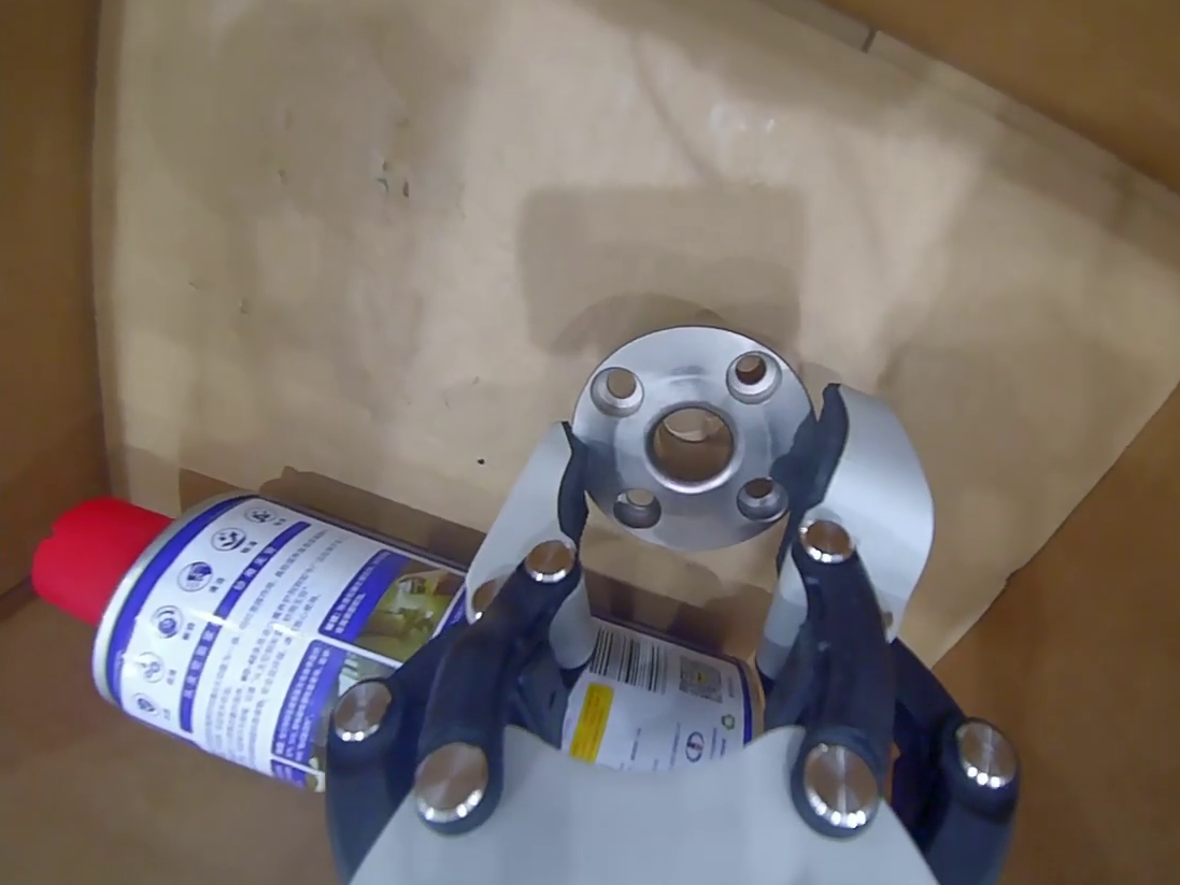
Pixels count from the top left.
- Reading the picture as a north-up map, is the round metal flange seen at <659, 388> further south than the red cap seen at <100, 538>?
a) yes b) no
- b
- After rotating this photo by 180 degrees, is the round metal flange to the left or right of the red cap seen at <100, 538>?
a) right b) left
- b
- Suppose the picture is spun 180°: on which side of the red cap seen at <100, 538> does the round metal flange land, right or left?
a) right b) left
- b
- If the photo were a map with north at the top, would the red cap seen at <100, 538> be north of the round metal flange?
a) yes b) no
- b
